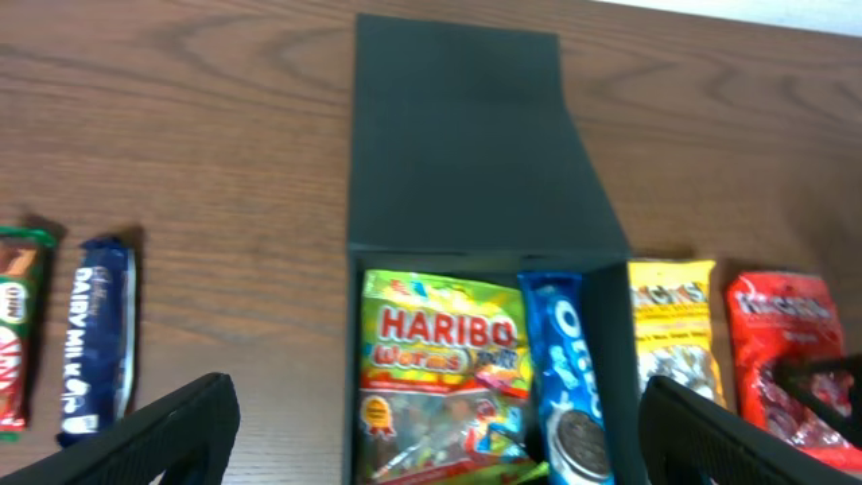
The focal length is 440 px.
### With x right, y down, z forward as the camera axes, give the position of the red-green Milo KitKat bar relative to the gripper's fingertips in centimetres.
(-28.1, -3.4, 20.3)

